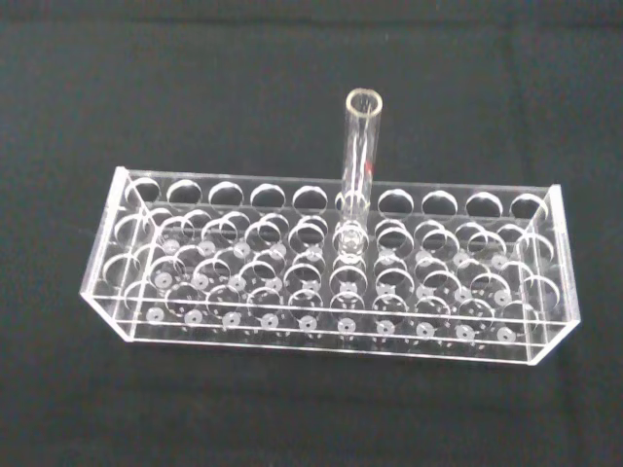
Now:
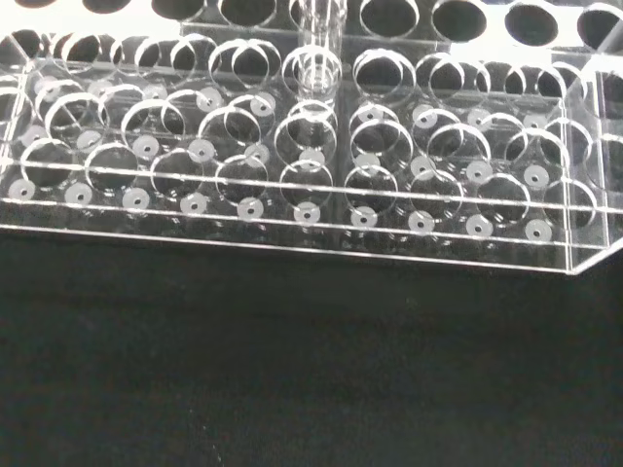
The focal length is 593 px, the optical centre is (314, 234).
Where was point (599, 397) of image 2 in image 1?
[556, 452]
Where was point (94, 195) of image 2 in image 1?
[204, 317]
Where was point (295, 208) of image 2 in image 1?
[339, 323]
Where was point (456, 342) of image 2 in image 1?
[454, 414]
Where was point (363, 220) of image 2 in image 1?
[385, 330]
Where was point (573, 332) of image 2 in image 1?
[536, 406]
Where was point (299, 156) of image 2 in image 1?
[340, 287]
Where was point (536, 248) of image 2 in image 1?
[505, 347]
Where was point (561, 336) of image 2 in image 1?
[527, 408]
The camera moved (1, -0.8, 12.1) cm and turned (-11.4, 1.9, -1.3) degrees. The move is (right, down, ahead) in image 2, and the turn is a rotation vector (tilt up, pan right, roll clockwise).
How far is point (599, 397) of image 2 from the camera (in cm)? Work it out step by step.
Match in image 1: (556, 452)
Lens distortion: small
Without the rotation = (556, 452) rotated by (11.4, -1.9, 1.3) degrees = (518, 329)
Disparity in x = 518 - 599 = -81 px
Pixels from centre = 518 - 314 = 204 px
Depth = (focal length · move right - pixels from centre · move ahead) / disparity = (593 · 1 - 204 · 12.1) / (-81) = (593 - 2468.4) / (-81) = -1875.4 / (-81) = 23.2 cm
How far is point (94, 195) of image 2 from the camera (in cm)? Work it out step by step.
Match in image 1: (204, 317)
Lens distortion: small
Without the rotation = (204, 317) rotated by (11.4, -1.9, 1.3) degrees = (184, 196)
Disparity in x = 184 - 94 = 90 px
Pixels from centre = 184 - 314 = -130 px
Depth = (focal length · move right - pixels from centre · move ahead) / disparity = (593 · 1 - (-130) · 12.1) / 90 = (593 - (-1573)) / 90 = 2166 / 90 = 24.1 cm
